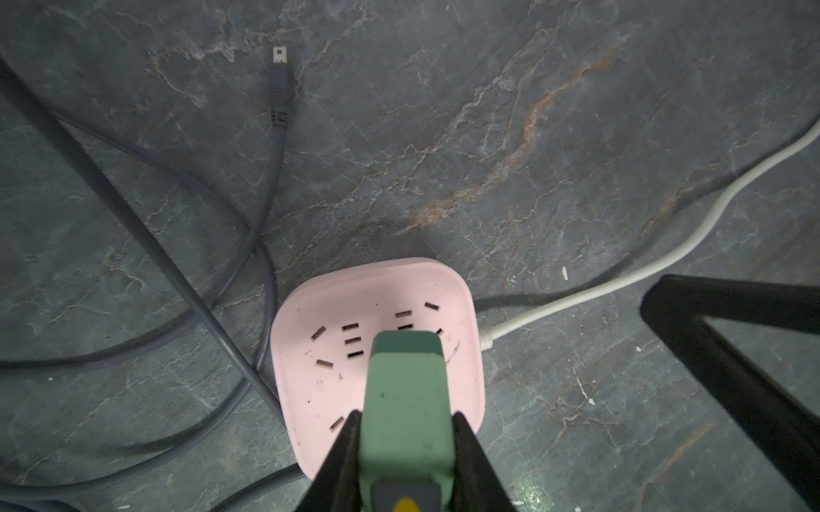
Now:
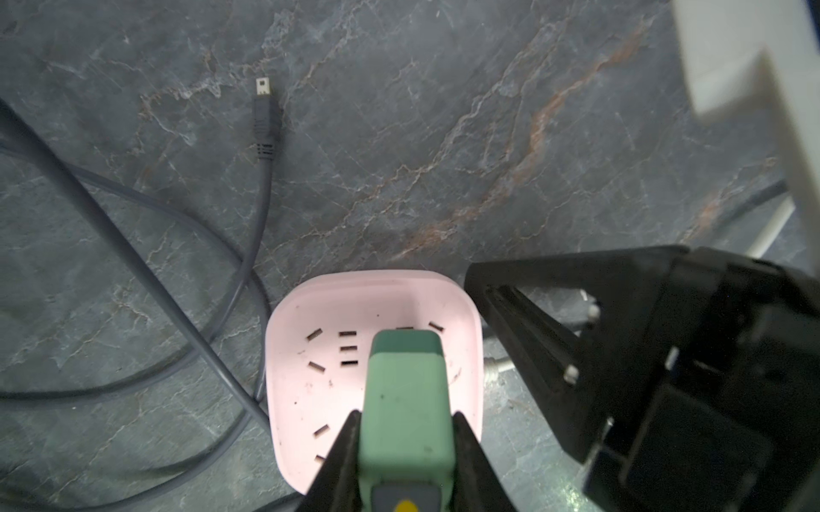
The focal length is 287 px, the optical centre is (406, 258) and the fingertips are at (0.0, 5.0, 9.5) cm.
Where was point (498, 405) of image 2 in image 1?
[488, 376]
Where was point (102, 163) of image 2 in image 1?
[100, 117]
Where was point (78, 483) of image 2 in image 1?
[51, 462]
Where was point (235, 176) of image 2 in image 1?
[245, 142]
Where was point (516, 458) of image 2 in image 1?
[503, 426]
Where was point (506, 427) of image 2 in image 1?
[494, 397]
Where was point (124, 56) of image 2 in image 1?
[133, 9]
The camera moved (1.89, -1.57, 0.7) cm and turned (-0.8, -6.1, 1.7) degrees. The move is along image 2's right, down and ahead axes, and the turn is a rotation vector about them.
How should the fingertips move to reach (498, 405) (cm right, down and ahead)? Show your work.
Match in image 1: (488, 376)
Lens distortion: small
Corrected for the turn = (488, 376) rotated by (0.8, 6.1, -1.7) degrees = (525, 373)
Parallax in y = 373 - 405 = -32 px
Pixels from centre = 373 - 258 = 115 px
Depth = (focal length × move down - pixels from centre × move ahead) / parallax = (287 × (-1.57) - 115 × 0.7) / (-32) = (-450.59 - 80.5) / (-32) = -531.09 / (-32) = 16.6 cm
Right of the camera ≈ 5.3 cm
Down from the camera ≈ 7.9 cm
From the fingertips = (right, down, depth) - fingertips = (5.3, 7.9, 16.6) - (0.0, 5.0, 9.5) = (5.3, 2.9, 7.1) cm
Is that point where the fingertips would close? no
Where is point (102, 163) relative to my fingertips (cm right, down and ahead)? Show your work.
Match in image 1: (100, 117)
Lens distortion: small
Corrected for the turn = (100, 117) rotated by (0.8, 6.1, -1.7) degrees = (154, 134)
Parallax in x = 154 - 102 = 52 px
Pixels from centre = 154 - 406 = -252 px
Depth = (focal length × move right - pixels from centre × move ahead) / parallax = (287 × 1.89 - (-252) × 0.7) / 52 = (542.43 - (-176.4)) / 52 = 718.83 / 52 = 13.8 cm
Right of the camera ≈ -14.7 cm
Down from the camera ≈ -4.3 cm
From the fingertips = (right, down, depth) - fingertips = (-14.7, -4.3, 13.8) - (0.0, 5.0, 9.5) = (-14.7, -9.3, 4.3) cm
Is that point where the fingertips would close? no
